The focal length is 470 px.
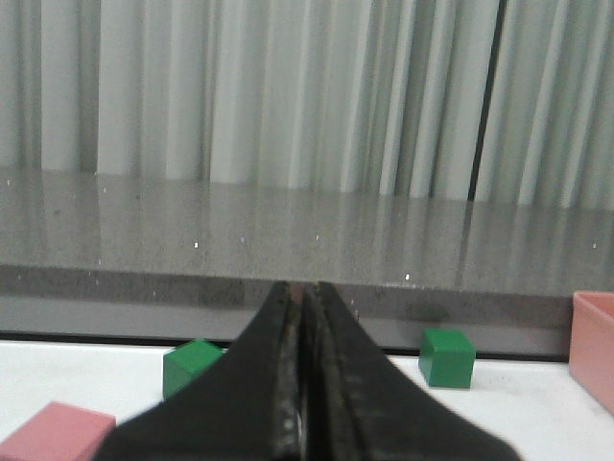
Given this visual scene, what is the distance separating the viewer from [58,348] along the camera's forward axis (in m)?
0.568

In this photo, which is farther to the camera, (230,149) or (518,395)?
(230,149)

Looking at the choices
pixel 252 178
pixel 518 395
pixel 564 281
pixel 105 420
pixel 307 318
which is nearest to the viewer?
pixel 307 318

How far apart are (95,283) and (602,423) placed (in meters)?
0.588

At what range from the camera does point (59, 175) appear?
1.091 meters

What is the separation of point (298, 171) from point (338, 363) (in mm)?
1116

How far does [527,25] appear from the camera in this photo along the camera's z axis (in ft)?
3.780

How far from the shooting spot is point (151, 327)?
23.25 inches

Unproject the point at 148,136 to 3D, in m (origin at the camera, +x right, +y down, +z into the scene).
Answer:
(-0.393, -0.178, 1.165)

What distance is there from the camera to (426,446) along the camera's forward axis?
2.25 inches

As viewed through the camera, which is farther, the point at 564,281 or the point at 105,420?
the point at 564,281

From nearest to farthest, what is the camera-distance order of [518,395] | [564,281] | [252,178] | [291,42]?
[518,395] < [564,281] < [291,42] < [252,178]

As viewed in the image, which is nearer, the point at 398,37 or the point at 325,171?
the point at 398,37

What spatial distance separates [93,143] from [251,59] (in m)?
0.444

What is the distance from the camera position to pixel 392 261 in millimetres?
680

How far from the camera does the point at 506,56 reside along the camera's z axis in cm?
116.5

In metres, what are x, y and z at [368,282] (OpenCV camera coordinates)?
(0.077, 0.093, 0.592)

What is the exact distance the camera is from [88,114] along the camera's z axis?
3.773 feet

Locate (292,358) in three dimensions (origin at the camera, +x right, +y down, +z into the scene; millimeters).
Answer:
(-3, 27, 85)

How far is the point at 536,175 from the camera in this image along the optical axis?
123.6 cm

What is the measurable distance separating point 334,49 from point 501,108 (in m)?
0.444

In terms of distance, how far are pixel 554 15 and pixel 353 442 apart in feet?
4.348

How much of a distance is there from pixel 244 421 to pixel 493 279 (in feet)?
2.117
